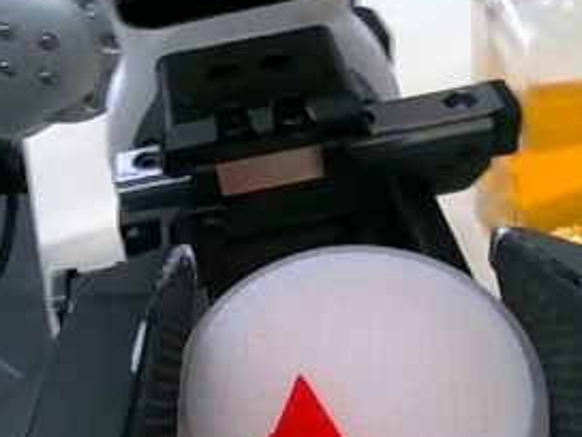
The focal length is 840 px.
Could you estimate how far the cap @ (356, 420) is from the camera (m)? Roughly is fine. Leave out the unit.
0.08
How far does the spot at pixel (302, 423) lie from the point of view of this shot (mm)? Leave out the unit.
80
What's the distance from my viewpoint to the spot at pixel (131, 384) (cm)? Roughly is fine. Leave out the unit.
7
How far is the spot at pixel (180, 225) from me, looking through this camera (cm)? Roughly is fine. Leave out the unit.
14
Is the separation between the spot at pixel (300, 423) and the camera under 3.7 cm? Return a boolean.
False
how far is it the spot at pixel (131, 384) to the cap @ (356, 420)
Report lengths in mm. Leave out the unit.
23
